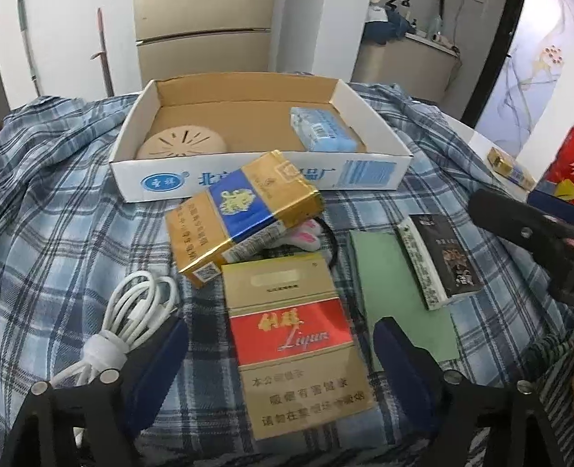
How far back from the lens is the spot at pixel x=334, y=228 in meters? Format: JSON
Answer:
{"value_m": 0.203}
Estimate the camera's range to the spot at pixel x=263, y=183. Use meters. Format: JSON
Answer:
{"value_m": 0.159}
The spot at pixel x=439, y=341 is it farther from camera than the spot at pixel x=396, y=355? Format: JSON
Answer:
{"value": true}
Say whether the spot at pixel x=438, y=67 is located less than 0.8 m from the camera that shot this. Format: JSON
Answer:
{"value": false}
Depth comparison between the spot at pixel x=156, y=160 and the spot at pixel x=456, y=60: which is farther? Format: JSON
Answer:
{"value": "spot at pixel x=456, y=60"}
